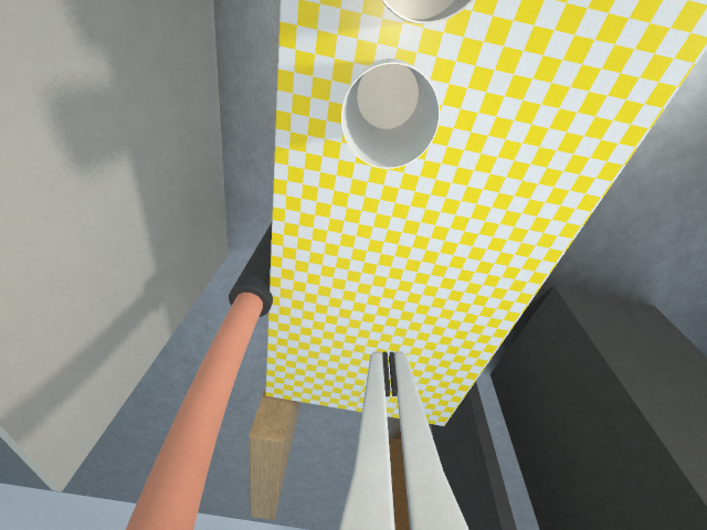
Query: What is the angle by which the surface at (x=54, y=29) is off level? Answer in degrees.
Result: 90°
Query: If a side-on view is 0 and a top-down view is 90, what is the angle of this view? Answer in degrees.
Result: 54°
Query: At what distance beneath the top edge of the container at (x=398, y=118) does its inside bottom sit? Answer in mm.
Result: 156 mm
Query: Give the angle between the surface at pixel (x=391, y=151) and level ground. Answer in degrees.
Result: 89°
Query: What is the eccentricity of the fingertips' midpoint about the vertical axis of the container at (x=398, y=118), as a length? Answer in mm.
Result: 26 mm
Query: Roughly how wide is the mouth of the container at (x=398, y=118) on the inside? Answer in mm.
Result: 95 mm
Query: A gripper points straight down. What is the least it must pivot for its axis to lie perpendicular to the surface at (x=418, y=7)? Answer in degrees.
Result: 0°
